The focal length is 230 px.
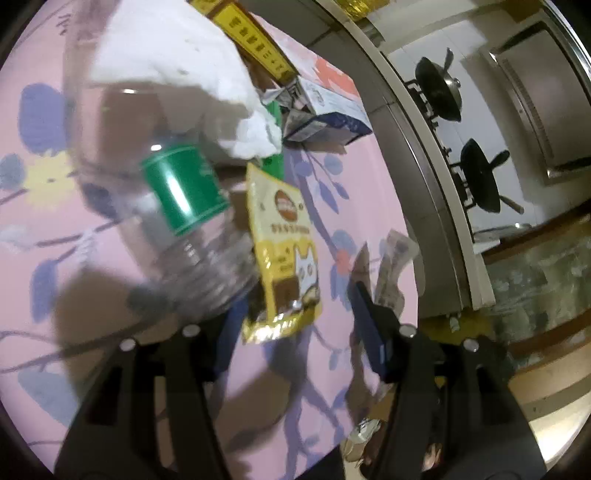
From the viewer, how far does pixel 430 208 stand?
620 mm

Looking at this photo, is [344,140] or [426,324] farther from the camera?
[426,324]

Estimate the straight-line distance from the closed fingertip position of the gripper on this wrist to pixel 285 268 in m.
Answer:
0.019

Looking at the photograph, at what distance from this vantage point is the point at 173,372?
54mm

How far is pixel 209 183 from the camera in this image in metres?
0.070

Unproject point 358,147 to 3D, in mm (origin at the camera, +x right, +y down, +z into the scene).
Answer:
(91, -134, 326)

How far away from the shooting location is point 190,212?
6.3 cm

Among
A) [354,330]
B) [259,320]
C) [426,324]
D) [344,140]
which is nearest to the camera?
[259,320]

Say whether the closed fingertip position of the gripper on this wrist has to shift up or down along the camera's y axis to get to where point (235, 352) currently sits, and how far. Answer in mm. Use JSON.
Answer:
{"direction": "down", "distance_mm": 33}

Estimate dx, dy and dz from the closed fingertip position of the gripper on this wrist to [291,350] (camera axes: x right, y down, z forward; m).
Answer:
(-0.005, 0.046, 0.012)

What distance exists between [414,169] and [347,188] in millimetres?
491

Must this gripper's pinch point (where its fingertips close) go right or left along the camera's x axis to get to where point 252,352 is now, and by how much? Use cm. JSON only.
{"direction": "left", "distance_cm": 2.8}

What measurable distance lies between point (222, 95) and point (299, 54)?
34.3 centimetres

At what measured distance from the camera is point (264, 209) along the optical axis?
0.121m

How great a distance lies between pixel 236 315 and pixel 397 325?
2.70 inches

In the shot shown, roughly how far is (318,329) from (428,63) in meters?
0.950

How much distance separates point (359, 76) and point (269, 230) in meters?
0.750

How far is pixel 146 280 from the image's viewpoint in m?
0.088

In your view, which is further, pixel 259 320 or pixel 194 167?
pixel 259 320

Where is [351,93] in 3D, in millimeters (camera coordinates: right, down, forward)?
(110, -293, 402)

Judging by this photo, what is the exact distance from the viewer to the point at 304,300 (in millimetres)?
138

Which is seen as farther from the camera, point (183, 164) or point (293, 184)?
point (293, 184)

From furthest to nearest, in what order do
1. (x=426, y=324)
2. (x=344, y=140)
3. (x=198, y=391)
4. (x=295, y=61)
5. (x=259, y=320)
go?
1. (x=426, y=324)
2. (x=295, y=61)
3. (x=344, y=140)
4. (x=259, y=320)
5. (x=198, y=391)

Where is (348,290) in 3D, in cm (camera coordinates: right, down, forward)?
(4.7, 5.4, 20.8)

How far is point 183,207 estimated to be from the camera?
62 millimetres

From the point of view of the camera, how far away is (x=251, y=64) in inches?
5.13

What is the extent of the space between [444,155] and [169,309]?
0.810m
